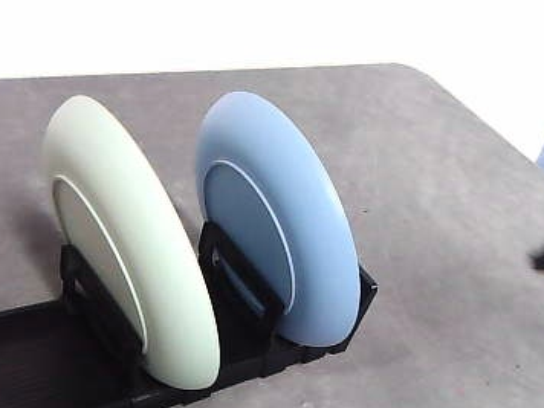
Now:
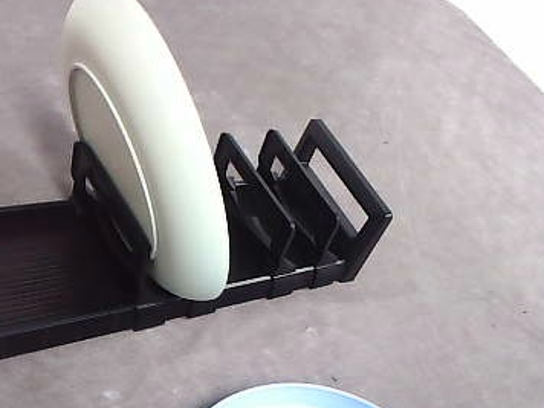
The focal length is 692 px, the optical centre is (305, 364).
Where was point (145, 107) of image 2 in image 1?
[127, 215]
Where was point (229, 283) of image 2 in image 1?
[222, 367]
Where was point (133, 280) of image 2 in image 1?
[127, 374]
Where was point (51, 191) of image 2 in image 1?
[42, 291]
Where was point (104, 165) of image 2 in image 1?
[91, 265]
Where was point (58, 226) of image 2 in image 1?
[50, 326]
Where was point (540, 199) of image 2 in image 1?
[521, 252]
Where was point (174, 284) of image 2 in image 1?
[167, 375]
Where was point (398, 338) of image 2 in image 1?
[394, 405]
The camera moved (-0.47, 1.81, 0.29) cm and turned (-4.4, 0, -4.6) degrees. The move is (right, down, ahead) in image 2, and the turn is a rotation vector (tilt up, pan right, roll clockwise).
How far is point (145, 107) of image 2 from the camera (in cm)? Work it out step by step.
In image 1: (127, 215)
Lens distortion: small
Without the rotation = (127, 215) rotated by (4.4, 0, 4.6) degrees = (138, 144)
Parallax in y = 144 - 107 = 37 px
Pixels from centre = 144 - 364 = -220 px
Depth = (focal length * move down - pixels from centre * move ahead) / parallax = (692 * 1.81 - (-220) * 0.29) / 37 = (1252.52 - (-63.8)) / 37 = 1316.32 / 37 = 35.6 cm
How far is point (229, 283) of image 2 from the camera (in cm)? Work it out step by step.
In image 1: (222, 367)
Lens distortion: small
Without the rotation = (222, 367) rotated by (4.4, 0, 4.6) degrees = (224, 307)
Parallax in y = 307 - 283 = 24 px
Pixels from centre = 307 - 364 = -57 px
Depth = (focal length * move down - pixels from centre * move ahead) / parallax = (692 * 1.81 - (-57) * 0.29) / 24 = (1252.52 - (-16.53)) / 24 = 1269.05 / 24 = 52.9 cm
